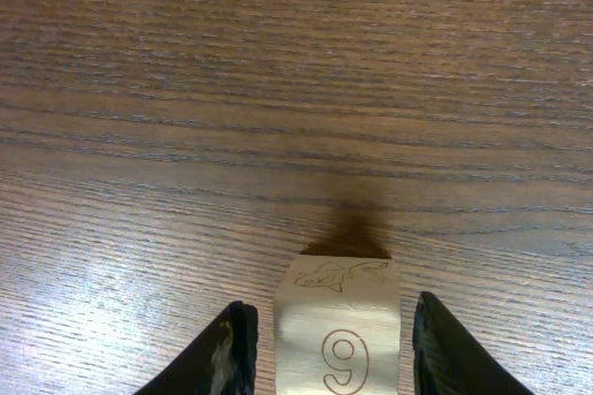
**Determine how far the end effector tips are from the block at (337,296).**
1.3 cm from the fingertips.

